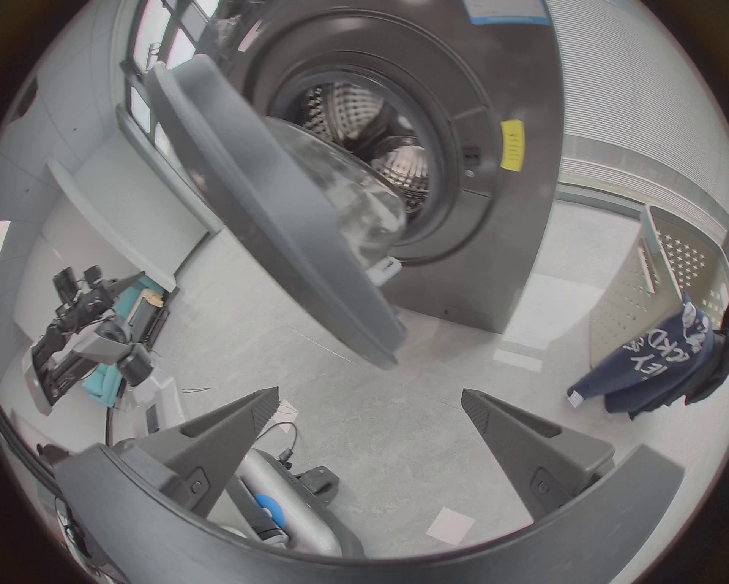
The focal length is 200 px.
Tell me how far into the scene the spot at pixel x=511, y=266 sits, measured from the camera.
About 272 mm
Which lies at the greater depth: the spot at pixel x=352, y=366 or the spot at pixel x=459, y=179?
The spot at pixel x=352, y=366
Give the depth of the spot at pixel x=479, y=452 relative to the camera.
About 341 mm
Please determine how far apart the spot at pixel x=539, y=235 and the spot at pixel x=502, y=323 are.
About 283 mm
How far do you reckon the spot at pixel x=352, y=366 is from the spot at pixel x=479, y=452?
About 430 mm
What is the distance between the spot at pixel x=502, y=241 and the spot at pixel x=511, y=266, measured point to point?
About 55 mm
